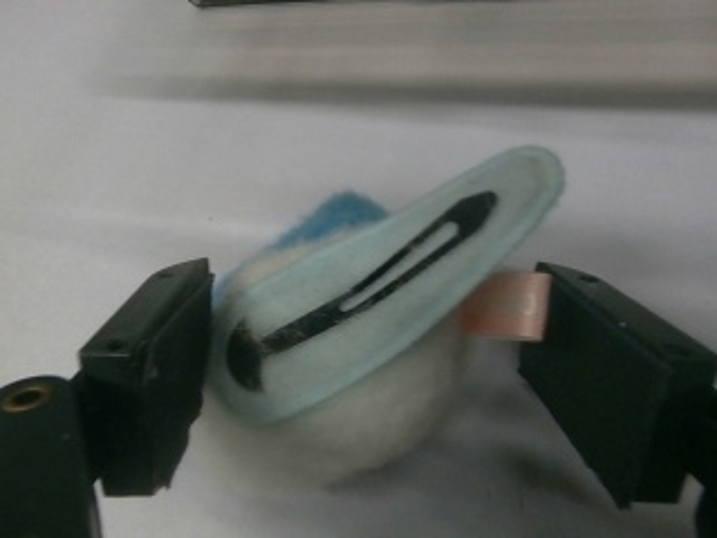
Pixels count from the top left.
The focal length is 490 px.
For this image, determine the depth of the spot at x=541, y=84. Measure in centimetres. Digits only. 14.4
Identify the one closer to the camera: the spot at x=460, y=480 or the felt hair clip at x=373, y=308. felt hair clip at x=373, y=308
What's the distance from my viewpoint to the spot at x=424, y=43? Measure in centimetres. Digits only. 16.3
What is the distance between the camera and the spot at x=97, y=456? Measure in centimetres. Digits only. 6.7
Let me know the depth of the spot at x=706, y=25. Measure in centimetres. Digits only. 14.1
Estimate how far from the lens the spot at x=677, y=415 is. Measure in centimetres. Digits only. 6.7
